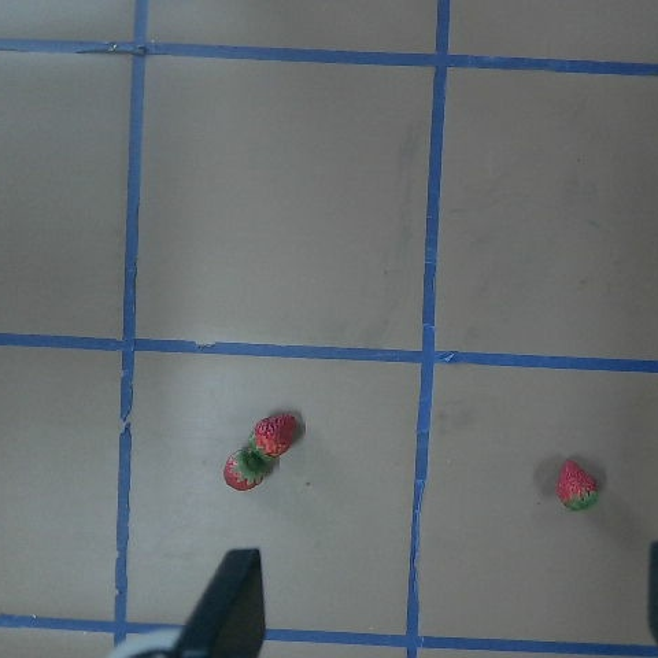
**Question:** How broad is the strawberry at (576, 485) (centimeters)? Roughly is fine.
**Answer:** Probably around 3 centimeters.

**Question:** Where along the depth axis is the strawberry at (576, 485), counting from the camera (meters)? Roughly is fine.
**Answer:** About 0.49 meters from the camera.

